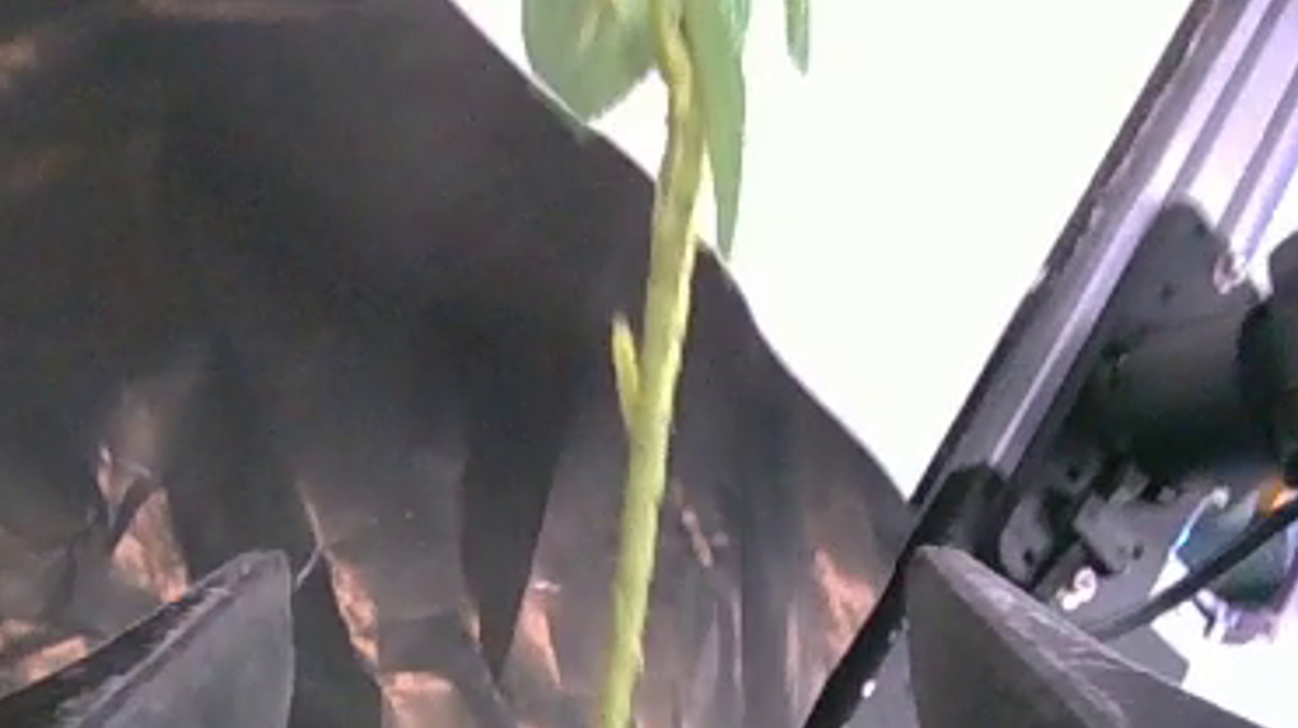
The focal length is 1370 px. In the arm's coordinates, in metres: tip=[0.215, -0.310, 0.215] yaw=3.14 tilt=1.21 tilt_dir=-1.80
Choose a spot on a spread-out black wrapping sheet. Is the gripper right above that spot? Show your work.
Spread-out black wrapping sheet: at (218, 250)
Where the gripper would land: (170, 688)
Error right in the image ≈ 0.004 m
Error up in the image ≈ 0.109 m
Image right, in the arm's axes = (cos(yaw), sin(yaw)) = (cos(3.14), sin(3.14)) = (-1.000, 0.002)
Image up, in the arm's axes = (-sin(yaw), cos(yaw)) = (-0.002, -1.000)
Move = error right · image right + error up · image up = 0.004 · (-1.000, 0.002) + 0.109 · (-0.002, -1.000) = (-0.004, -0.109) m
Goal = tip + move = (0.215, -0.310) + (-0.004, -0.109) = (0.211, -0.419) m
Distance to move = √((-0.004)² + (-0.109)²) = 0.109 m
Lined up (within 0.02 m)? 0.109 ≥ 0.02, so no
